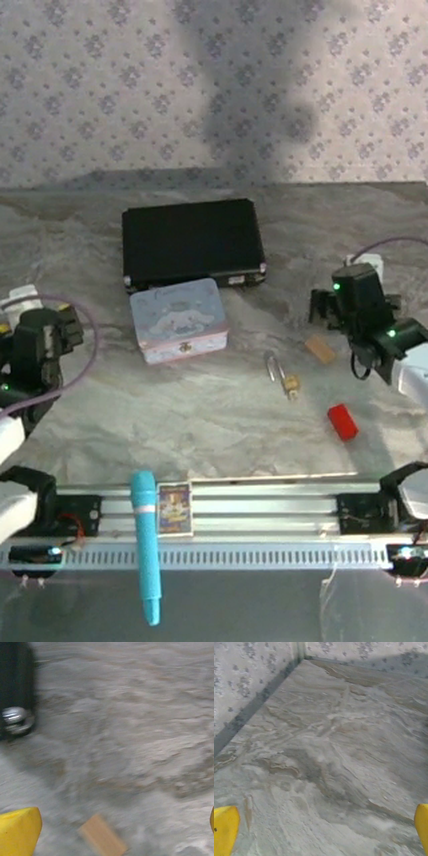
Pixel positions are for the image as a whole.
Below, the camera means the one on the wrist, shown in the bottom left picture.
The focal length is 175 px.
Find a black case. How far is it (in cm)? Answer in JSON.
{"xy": [6, 687], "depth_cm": 24.6}
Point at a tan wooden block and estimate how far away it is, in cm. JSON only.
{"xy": [101, 835], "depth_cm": 22.1}
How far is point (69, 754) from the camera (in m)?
0.28
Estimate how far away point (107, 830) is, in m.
0.22
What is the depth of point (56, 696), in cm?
32.4
